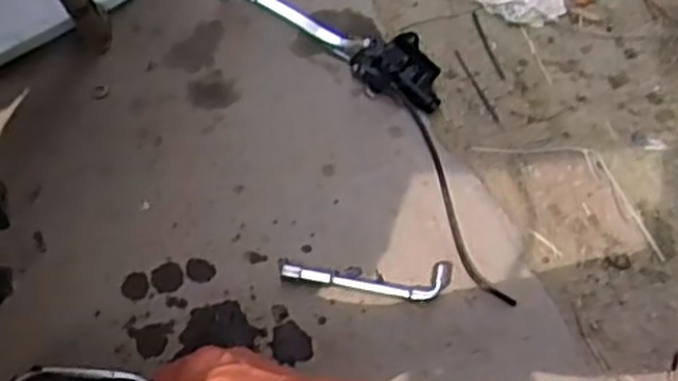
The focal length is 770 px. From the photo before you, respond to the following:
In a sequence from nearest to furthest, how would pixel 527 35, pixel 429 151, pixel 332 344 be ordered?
pixel 332 344 < pixel 429 151 < pixel 527 35

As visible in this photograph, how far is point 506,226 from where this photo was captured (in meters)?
0.66

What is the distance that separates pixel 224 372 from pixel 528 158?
357 millimetres

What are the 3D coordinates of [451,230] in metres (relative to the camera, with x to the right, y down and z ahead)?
(0.095, 0.034, 0.652)

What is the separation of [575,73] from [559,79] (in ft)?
0.06

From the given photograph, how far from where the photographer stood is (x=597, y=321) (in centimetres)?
62.7

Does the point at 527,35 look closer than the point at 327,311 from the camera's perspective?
No

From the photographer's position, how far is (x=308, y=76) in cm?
71.5

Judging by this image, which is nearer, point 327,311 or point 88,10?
point 327,311

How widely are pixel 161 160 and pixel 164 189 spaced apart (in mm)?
30

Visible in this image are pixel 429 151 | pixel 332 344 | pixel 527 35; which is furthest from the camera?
pixel 527 35

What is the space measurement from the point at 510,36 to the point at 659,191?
203 mm

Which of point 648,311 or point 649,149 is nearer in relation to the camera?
point 648,311

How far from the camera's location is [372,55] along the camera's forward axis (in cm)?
68.5

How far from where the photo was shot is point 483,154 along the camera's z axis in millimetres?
694

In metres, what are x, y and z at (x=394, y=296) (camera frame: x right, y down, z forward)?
(0.045, 0.086, 0.625)

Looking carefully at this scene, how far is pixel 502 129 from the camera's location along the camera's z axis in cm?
70.4

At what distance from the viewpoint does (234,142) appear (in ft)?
2.25

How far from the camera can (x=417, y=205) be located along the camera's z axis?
66.1cm

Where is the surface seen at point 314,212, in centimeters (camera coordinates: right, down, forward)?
(-2.1, 1.9, 65.6)

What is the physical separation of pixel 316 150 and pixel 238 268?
126 mm

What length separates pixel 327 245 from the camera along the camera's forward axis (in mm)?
644

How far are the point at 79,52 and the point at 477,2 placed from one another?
38.6cm
